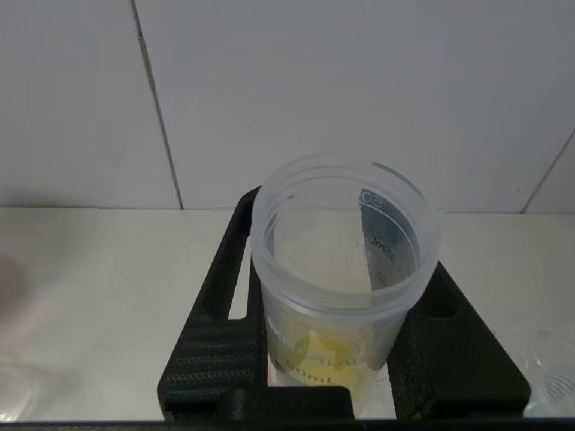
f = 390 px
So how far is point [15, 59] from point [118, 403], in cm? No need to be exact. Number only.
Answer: 30
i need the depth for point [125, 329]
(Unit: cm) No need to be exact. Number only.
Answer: 36
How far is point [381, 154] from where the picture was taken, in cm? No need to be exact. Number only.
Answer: 40
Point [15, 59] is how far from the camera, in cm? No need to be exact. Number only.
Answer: 32
